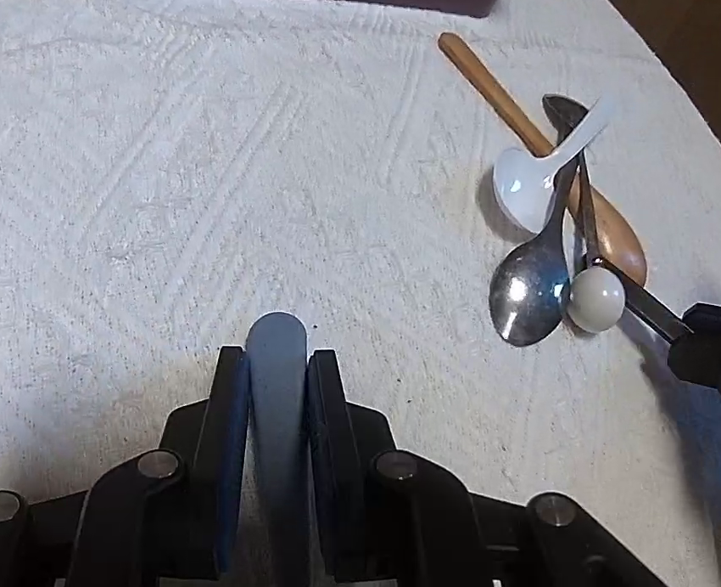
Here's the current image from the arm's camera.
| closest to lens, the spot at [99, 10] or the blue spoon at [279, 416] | The blue spoon at [279, 416] |
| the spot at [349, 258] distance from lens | 159 millimeters |
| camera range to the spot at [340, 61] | 200 millimeters |
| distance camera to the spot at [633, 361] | 182 millimeters |
